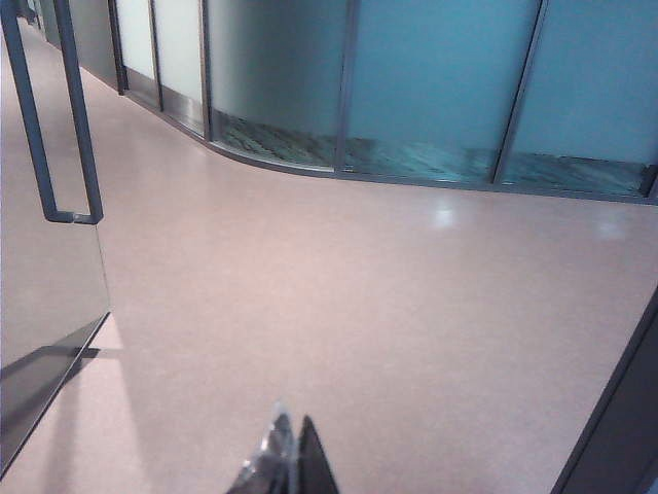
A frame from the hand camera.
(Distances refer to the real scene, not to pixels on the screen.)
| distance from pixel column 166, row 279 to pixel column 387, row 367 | 0.82 m. |
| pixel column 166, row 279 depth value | 1.60 m. |
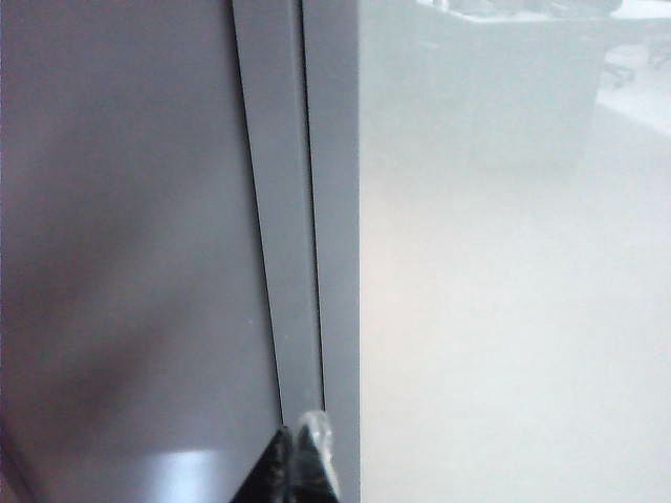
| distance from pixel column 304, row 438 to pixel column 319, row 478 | 0.01 m. |
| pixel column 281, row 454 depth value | 0.08 m. |
